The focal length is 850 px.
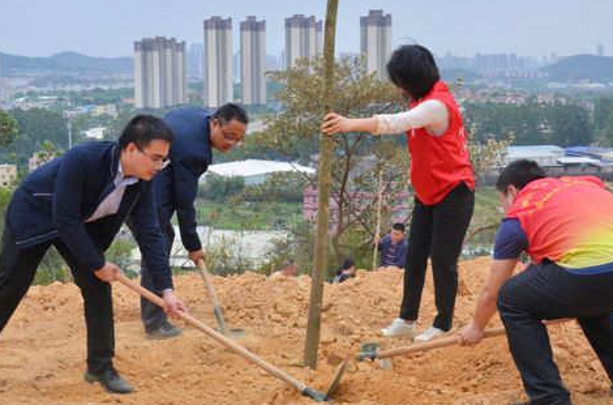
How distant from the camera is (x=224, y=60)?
38495 mm

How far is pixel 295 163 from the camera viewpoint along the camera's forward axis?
59.4 feet

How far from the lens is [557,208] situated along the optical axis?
367cm

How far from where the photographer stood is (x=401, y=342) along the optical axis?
206 inches

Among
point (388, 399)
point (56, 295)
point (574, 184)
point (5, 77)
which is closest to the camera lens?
point (574, 184)

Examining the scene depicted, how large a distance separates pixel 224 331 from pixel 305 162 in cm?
1242

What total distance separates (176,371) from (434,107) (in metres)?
2.14

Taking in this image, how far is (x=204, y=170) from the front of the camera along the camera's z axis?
5.22 meters

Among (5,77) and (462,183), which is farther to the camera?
(5,77)

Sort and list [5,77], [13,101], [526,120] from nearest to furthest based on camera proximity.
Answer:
[526,120]
[13,101]
[5,77]

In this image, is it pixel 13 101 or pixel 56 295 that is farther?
pixel 13 101

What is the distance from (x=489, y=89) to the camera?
52.6 metres

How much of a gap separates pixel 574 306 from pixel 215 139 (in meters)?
2.40

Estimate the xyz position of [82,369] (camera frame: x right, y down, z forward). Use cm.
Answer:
(-131, 97, 499)

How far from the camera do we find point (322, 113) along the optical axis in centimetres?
435

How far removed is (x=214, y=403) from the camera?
4.53 metres

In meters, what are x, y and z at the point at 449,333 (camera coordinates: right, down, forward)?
(0.85, 0.78, 5.12)

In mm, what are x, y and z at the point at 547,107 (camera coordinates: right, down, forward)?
(10405, -4091, 36682)

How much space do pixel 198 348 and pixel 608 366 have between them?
246 cm

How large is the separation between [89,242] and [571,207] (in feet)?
7.55

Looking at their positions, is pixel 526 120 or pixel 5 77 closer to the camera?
pixel 526 120

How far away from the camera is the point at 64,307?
6.29 m

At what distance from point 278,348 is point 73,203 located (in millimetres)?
1825
